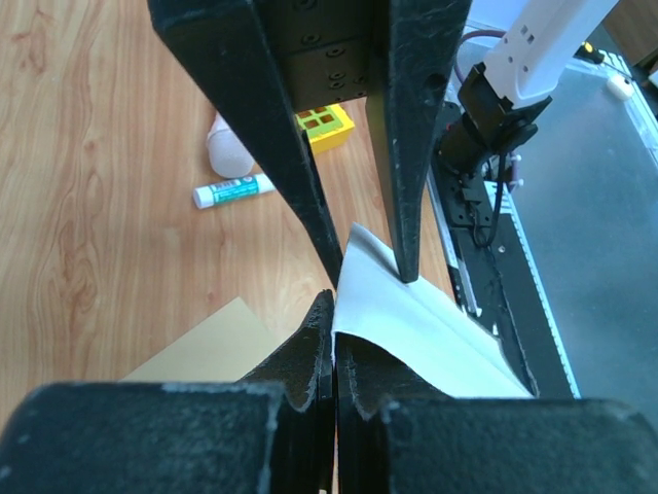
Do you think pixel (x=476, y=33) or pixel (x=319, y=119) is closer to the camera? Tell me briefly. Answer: Pixel (x=319, y=119).
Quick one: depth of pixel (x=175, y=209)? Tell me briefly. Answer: It's about 41.9cm away.
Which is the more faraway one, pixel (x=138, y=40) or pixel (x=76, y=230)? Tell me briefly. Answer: Pixel (x=138, y=40) sits farther back.
